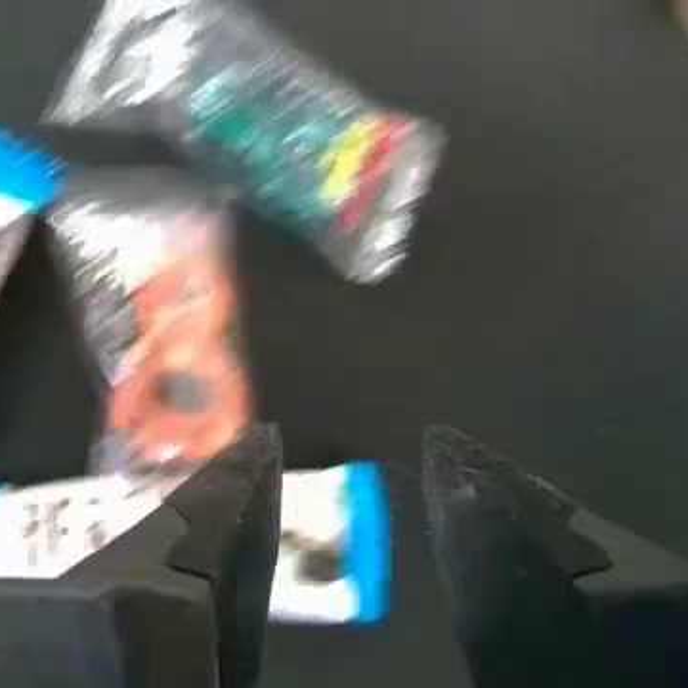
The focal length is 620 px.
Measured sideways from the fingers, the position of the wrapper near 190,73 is 3.2 centimetres to the left.
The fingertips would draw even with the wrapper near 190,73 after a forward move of 3.7 centimetres.
